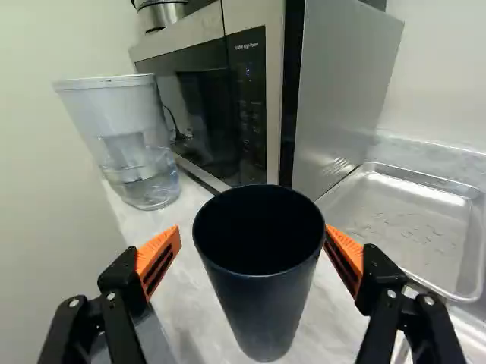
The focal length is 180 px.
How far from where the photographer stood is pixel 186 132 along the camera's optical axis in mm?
399

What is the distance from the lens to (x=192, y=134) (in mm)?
389

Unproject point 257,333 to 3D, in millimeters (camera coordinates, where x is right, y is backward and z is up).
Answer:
(5, -134, -108)

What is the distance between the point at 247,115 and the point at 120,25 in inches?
23.03

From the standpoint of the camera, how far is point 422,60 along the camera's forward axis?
384mm

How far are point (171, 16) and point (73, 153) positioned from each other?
19.20 inches

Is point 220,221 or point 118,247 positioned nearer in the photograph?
point 220,221

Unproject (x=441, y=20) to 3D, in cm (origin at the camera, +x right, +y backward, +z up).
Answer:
(38.3, -33.6, 34.2)

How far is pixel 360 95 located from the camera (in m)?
0.315

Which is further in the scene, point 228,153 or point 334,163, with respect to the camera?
point 334,163

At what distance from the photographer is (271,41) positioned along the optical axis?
0.172m

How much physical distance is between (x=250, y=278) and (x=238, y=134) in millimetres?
219

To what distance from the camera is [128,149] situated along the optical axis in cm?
33.6

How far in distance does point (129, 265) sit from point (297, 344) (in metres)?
0.194

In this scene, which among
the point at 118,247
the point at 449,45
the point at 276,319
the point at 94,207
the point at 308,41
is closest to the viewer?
the point at 276,319

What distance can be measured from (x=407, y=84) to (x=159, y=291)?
0.661m

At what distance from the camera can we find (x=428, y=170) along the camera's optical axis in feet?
1.415

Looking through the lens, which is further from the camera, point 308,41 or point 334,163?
point 334,163

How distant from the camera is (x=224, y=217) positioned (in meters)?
0.157

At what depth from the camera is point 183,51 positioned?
11.28 inches

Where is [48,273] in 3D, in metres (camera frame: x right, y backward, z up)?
(-0.741, -0.638, -0.308)

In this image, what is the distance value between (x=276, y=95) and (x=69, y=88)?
315mm

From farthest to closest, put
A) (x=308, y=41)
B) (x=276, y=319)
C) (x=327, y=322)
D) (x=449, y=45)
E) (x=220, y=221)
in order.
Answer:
(x=449, y=45)
(x=327, y=322)
(x=308, y=41)
(x=220, y=221)
(x=276, y=319)
